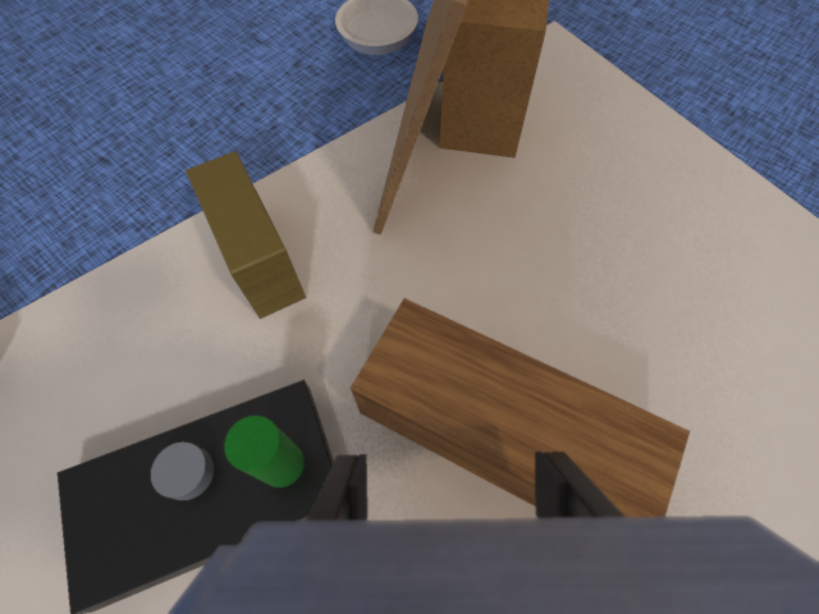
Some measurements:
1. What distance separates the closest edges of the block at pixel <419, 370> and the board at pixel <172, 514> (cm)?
1.7
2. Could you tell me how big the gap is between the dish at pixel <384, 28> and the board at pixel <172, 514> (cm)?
21.6
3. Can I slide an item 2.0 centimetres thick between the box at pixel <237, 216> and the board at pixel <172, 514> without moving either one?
Yes
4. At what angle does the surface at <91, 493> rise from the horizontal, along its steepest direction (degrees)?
0
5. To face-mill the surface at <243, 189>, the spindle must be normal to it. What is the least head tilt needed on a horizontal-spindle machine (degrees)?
90
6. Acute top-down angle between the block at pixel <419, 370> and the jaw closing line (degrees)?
29
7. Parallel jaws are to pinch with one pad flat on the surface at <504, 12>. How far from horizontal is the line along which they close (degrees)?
90
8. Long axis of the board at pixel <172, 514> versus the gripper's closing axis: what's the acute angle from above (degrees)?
21
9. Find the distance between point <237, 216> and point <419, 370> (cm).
10.0
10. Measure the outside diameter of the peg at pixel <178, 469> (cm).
2.0
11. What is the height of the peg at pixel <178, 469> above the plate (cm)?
0.9
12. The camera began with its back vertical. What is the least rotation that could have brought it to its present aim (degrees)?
64
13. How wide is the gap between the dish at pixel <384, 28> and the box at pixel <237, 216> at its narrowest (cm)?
12.8
